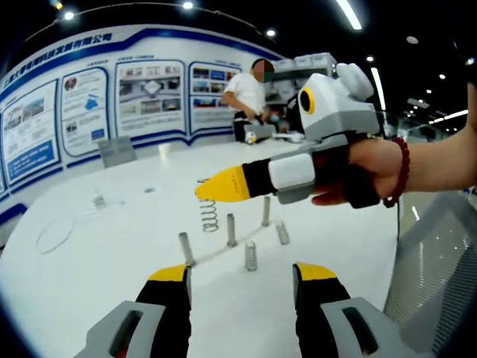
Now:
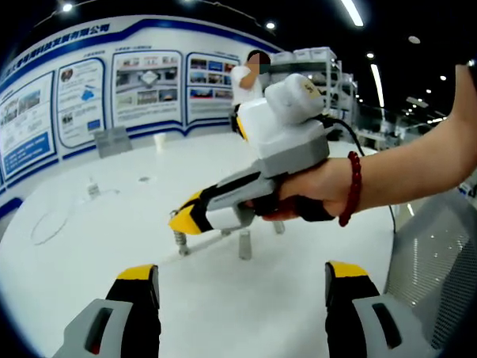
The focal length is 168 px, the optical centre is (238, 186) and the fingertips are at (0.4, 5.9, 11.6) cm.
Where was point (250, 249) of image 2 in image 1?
[255, 261]
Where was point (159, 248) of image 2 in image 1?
[165, 259]
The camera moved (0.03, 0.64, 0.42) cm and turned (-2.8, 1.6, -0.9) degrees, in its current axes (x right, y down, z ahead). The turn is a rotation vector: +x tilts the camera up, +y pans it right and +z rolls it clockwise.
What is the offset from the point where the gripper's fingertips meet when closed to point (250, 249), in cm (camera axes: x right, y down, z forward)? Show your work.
In image 1: (255, 261)
Lens distortion: small
Without the rotation = (255, 261) rotated by (2.8, -1.6, 0.9) degrees = (249, 251)
Shift in y = 251 - 249 = 2 px, too small to triangulate
Depth ≈ 22.7 cm
Right of the camera ≈ 1.6 cm
Down from the camera ≈ 8.9 cm
Offset = (right, down, depth) - fingertips = (1.6, 8.9, 22.7) - (0.4, 5.9, 11.6) = (1.2, 3.0, 11.1) cm
Between the fingers? no
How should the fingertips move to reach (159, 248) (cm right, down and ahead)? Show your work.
In image 1: (165, 259)
Lens distortion: too large to triangulate
Depth ≈ 22.5 cm
Right of the camera ≈ -12.2 cm
Down from the camera ≈ 9.4 cm
Offset = (right, down, depth) - fingertips = (-12.2, 9.4, 22.5) - (0.4, 5.9, 11.6) = (-12.6, 3.5, 10.9) cm
Between the fingers? no
